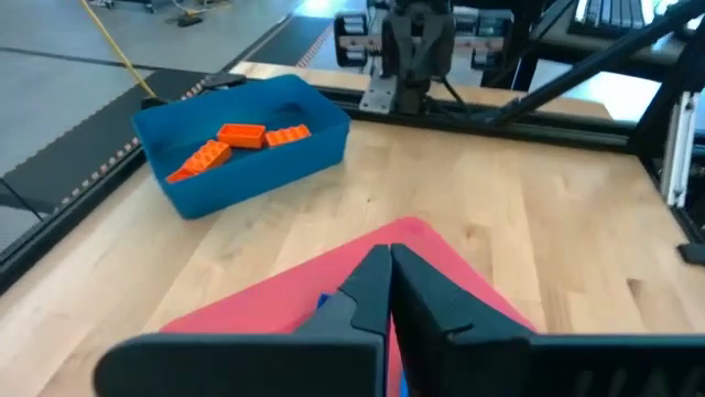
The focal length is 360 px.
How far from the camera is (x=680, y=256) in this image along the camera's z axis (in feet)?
1.331

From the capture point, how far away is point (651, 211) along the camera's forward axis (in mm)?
458

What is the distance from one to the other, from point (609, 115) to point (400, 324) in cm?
72.4

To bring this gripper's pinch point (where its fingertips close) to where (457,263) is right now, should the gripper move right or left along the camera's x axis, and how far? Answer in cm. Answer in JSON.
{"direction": "right", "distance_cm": 8.1}

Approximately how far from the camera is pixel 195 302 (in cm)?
35.5

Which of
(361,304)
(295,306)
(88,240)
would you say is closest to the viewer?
(361,304)

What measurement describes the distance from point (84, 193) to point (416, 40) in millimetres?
435

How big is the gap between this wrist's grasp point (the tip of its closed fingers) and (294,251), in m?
0.307

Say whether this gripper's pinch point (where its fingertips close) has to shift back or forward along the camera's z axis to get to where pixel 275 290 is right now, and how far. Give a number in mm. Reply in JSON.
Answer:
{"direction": "forward", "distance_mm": 198}

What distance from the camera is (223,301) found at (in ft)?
0.928

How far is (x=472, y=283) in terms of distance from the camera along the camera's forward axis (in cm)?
30.8

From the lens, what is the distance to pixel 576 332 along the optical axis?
33.7cm

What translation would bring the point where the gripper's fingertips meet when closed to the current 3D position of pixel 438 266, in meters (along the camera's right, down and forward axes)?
(0.070, 0.043, 0.234)

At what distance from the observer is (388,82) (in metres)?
0.655

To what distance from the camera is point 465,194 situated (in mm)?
477

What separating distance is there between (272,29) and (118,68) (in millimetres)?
1361

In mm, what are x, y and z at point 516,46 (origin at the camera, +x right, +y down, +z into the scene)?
(358, -346, 791)

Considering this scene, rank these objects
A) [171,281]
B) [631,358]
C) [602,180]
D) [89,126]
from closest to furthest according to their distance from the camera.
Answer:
[631,358] < [171,281] < [602,180] < [89,126]

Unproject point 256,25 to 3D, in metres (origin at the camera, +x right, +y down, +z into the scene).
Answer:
(-0.955, -1.689, 3.405)

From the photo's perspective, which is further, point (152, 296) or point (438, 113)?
point (438, 113)

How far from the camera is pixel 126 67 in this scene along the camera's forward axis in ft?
8.861

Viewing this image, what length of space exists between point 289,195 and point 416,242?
0.191m

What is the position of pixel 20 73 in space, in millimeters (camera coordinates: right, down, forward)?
(-2465, -946, 2601)

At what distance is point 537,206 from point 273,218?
1.109 ft

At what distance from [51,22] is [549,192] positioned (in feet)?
15.124

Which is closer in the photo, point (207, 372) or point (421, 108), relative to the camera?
point (207, 372)

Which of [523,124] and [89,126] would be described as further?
[89,126]
